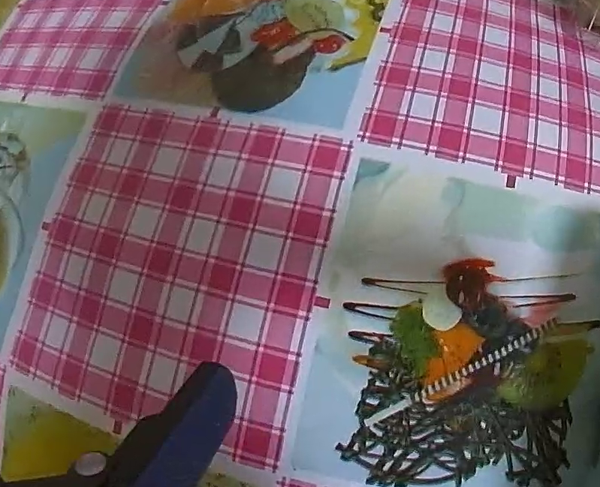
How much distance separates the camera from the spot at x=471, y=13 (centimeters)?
19.1

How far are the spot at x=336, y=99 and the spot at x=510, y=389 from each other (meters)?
0.129

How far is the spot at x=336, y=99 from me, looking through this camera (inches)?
7.1

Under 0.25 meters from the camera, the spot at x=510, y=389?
yep

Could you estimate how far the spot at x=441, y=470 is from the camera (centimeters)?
13.4

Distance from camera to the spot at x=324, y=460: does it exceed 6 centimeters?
yep

